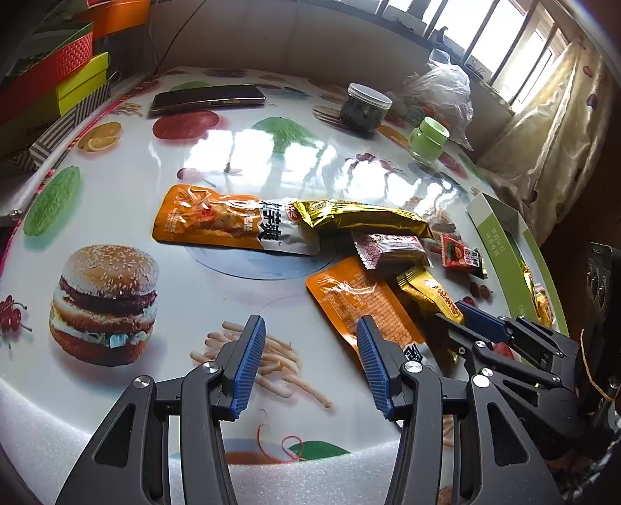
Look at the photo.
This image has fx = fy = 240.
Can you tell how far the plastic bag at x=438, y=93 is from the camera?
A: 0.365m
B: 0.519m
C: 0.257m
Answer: A
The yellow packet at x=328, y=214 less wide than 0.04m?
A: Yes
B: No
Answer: A
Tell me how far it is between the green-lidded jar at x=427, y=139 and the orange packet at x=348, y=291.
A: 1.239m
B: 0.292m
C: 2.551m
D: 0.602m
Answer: B
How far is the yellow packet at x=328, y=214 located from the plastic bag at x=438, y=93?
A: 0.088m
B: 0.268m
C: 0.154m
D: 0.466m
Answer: D
